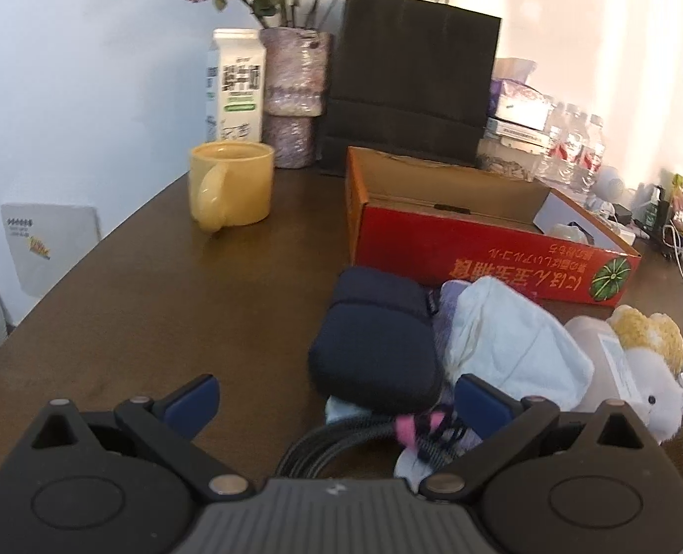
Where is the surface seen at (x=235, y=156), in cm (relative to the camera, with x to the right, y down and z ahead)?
(-13.0, -14.9, 42.5)

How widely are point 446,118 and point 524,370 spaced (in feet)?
1.571

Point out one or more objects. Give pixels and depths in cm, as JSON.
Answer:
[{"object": "white milk carton", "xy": [235, 85], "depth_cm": 48.0}, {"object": "black braided strap", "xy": [326, 444], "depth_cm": 16.6}, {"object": "yellow ceramic mug", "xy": [232, 184], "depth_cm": 36.1}, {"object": "dark navy fabric pouch", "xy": [373, 342], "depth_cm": 19.8}]

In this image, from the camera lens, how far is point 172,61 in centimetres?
59.7

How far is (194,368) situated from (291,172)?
0.441 metres

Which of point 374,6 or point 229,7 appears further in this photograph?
point 229,7

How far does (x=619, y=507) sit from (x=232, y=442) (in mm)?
180

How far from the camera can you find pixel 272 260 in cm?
34.0

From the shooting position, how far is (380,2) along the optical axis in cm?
46.3

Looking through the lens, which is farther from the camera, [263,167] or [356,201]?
[263,167]

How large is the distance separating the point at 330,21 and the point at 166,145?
16.53 inches

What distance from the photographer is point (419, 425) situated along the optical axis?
6.64 inches

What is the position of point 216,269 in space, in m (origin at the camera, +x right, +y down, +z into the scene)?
(-0.111, -0.007, 0.317)

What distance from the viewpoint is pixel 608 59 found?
0.539 m

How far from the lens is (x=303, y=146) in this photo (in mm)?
597

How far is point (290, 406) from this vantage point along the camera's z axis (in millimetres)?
204

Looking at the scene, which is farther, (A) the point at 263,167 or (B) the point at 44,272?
(B) the point at 44,272

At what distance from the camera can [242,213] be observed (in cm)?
38.6
